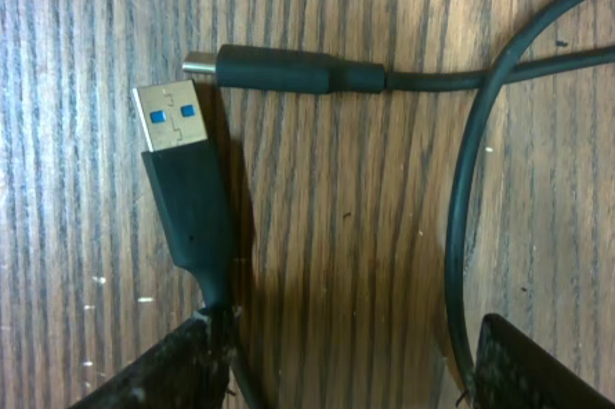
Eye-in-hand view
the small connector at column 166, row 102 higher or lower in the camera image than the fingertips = Higher.
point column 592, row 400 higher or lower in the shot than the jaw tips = Lower.
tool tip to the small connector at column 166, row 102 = 6.3 centimetres.
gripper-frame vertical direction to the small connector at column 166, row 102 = Up.
